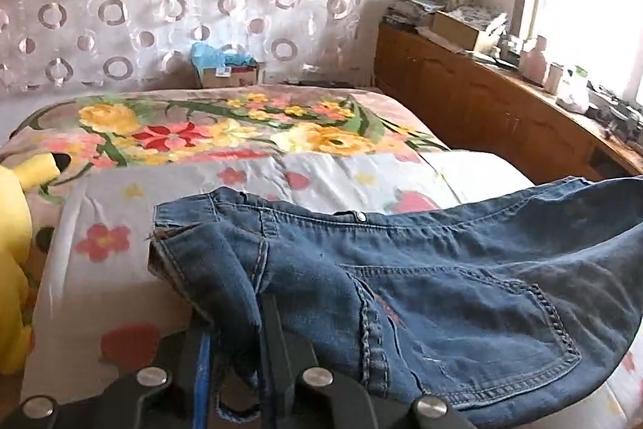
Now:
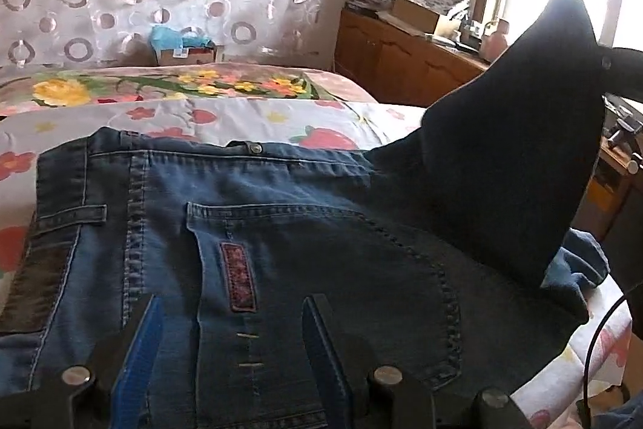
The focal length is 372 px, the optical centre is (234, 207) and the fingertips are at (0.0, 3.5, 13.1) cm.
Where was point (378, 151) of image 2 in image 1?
[457, 210]
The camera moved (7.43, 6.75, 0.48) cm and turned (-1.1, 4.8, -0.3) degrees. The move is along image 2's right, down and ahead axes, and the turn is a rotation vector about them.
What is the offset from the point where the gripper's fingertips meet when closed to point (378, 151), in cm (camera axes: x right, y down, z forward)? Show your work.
Match in image 1: (457, 210)
Lens distortion: too large to triangulate
Depth ~ 33.3 cm
Right of the camera ~ 13.7 cm
Down from the camera ~ -5.3 cm
Offset = (right, down, depth) - fingertips = (13.7, -5.3, 33.3) - (0.0, 3.5, 13.1) = (13.7, -8.8, 20.2) cm
Between the fingers? no
